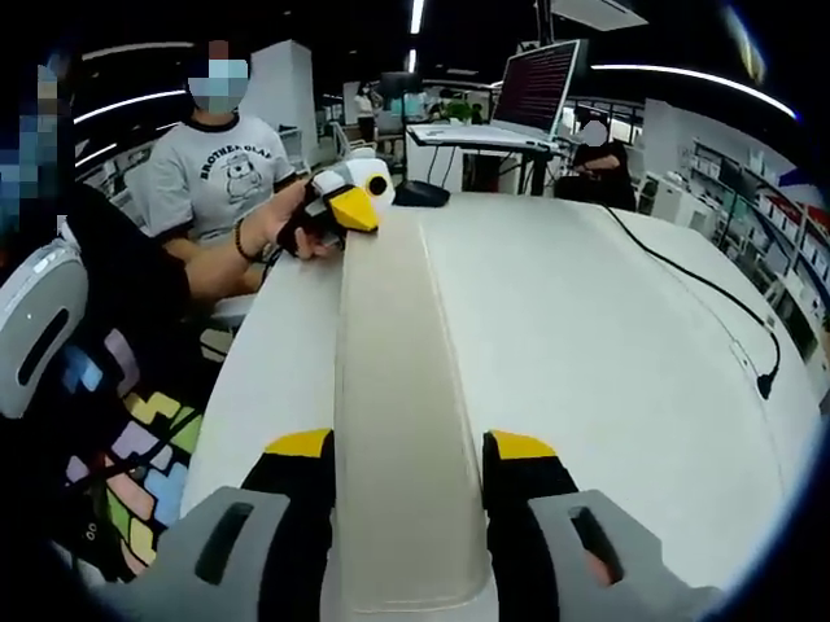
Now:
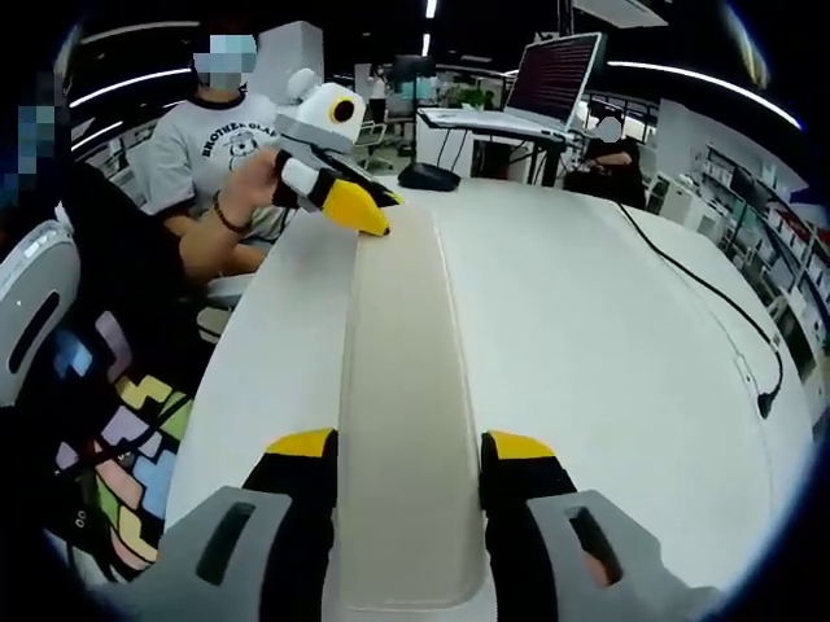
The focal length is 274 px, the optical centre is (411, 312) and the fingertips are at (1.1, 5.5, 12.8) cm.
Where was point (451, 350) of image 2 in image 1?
[443, 353]
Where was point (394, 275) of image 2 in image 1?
[386, 288]
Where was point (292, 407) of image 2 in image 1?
[294, 414]
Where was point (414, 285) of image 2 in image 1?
[404, 296]
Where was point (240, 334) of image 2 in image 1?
[246, 351]
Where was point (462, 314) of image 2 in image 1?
[453, 322]
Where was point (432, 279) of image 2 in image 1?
[421, 289]
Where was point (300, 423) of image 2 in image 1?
[301, 428]
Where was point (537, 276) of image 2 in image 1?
[527, 283]
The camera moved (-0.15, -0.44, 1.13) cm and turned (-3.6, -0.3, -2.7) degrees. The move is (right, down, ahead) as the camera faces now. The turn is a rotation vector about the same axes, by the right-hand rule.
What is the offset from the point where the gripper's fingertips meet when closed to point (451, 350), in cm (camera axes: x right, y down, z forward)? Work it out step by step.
Same point in image 1: (443, 353)
Lens distortion: small
With the camera's turn undone = (443, 353) rotated by (3.6, 0.3, 2.7) degrees = (443, 337)
Parallax in y = 337 - 350 = -13 px
Pixels from centre = 337 - 312 = 25 px
Depth = (focal length * move down - pixels from centre * move ahead) / parallax = (274 * (-0.44) - 25 * 1.13) / (-13) = (-120.56 - 28.25) / (-13) = -148.81 / (-13) = 11.4 cm
Right of the camera = (x - centre x) * depth / focal length = (451 - 411) * 11.4 / 274 = 1.7 cm
Down from the camera = (y - centre y) * depth / focal length = (350 - 312) * 11.4 / 274 = 1.6 cm
From the fingertips = (right, down, depth) - fingertips = (1.7, 1.6, 11.4) - (1.1, 5.5, 12.8) = (0.6, -3.9, -1.4) cm
Between the fingers? no
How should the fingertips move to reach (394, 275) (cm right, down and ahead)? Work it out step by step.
Same point in image 1: (386, 288)
Lens distortion: small
With the camera's turn undone = (386, 288) rotated by (3.6, 0.3, 2.7) degrees = (389, 269)
Parallax in y = 269 - 275 = -6 px, too small to triangulate
Depth by eye: about 15.1 cm
Right of the camera = (x - centre x) * depth / focal length = (394 - 411) * 15.1 / 274 = -0.9 cm
Down from the camera = (y - centre y) * depth / focal length = (275 - 312) * 15.1 / 274 = -2.0 cm
From the fingertips = (right, down, depth) - fingertips = (-0.9, -2.0, 15.1) - (1.1, 5.5, 12.8) = (-2.0, -7.5, 2.3) cm
Between the fingers? no
